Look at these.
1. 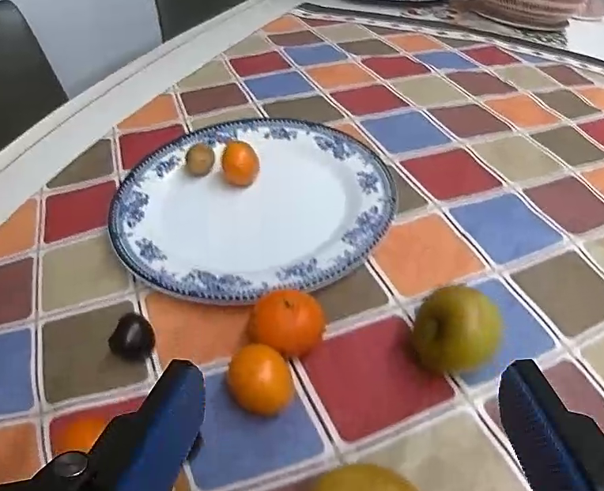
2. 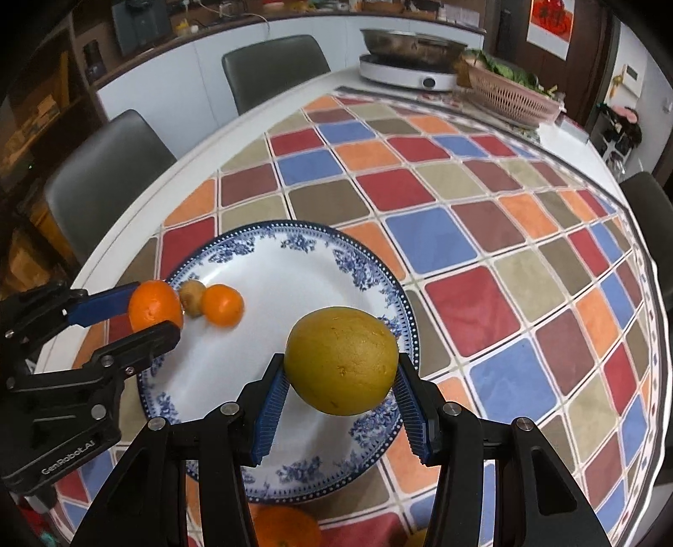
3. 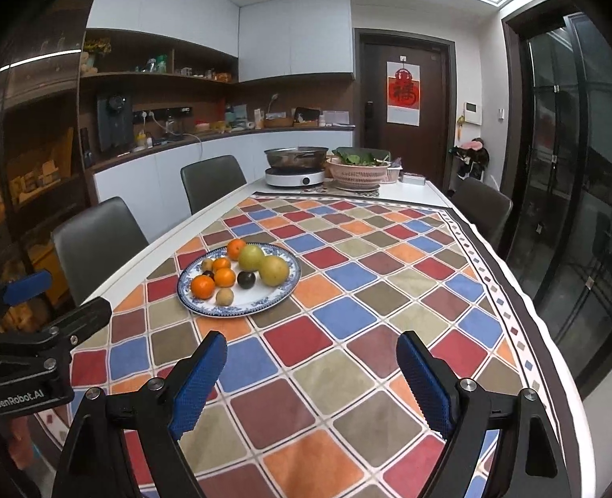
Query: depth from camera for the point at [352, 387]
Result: 230 millimeters
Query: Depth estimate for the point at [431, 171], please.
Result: 2204 millimeters
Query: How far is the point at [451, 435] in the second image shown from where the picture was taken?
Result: 63 millimeters
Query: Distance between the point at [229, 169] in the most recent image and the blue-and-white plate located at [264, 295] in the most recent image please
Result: 945 millimeters
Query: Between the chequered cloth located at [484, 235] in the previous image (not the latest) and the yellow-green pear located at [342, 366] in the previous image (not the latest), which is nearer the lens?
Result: The yellow-green pear
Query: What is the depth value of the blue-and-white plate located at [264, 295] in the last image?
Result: 371 millimeters
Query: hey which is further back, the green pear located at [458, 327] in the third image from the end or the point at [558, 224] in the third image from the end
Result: The point at [558, 224] in the third image from the end
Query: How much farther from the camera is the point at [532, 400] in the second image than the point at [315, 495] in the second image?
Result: 29 millimeters
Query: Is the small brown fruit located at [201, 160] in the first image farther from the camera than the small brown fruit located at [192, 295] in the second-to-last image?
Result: Yep
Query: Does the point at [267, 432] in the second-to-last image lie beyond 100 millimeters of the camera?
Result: Nope
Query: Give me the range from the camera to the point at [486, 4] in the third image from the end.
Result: 709 millimeters
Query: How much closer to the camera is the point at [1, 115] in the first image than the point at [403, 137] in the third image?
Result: 1387 millimeters
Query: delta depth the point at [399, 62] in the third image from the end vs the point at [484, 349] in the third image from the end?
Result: 349 millimeters
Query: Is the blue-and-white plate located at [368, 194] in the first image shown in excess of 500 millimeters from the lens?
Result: Nope
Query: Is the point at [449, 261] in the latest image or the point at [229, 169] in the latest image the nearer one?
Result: The point at [449, 261] in the latest image
